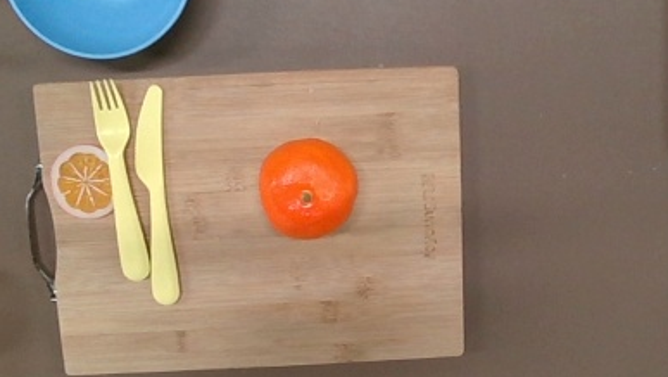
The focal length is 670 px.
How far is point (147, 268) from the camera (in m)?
0.53
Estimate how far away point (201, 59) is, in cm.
53.0
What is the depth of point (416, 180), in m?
0.54
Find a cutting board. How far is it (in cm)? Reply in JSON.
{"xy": [370, 291], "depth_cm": 54.6}
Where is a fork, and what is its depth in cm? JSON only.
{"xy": [109, 115], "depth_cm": 51.5}
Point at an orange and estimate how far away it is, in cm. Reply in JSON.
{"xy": [309, 178], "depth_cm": 47.8}
